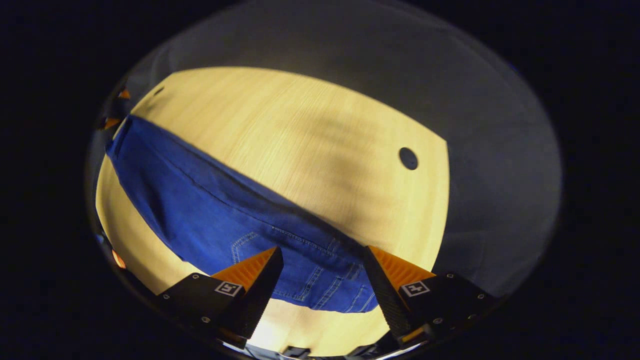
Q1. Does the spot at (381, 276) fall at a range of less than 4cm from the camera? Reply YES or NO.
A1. NO

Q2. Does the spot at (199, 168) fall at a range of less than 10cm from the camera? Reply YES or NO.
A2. NO

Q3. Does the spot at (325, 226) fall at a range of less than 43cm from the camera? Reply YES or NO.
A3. YES

